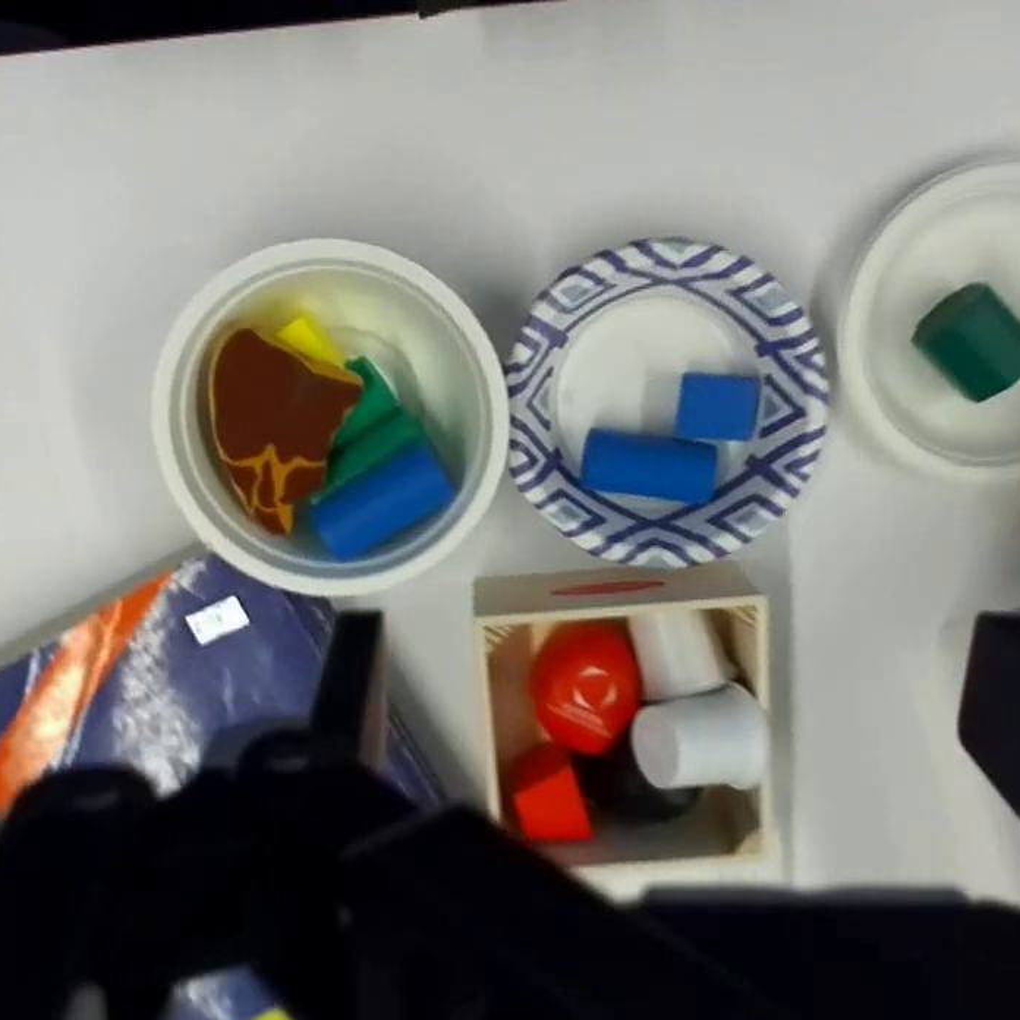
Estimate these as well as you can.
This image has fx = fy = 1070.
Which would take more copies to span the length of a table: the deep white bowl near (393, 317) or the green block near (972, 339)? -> the green block
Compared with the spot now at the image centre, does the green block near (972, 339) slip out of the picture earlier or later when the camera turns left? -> earlier
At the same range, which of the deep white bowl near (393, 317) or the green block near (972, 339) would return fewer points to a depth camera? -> the green block
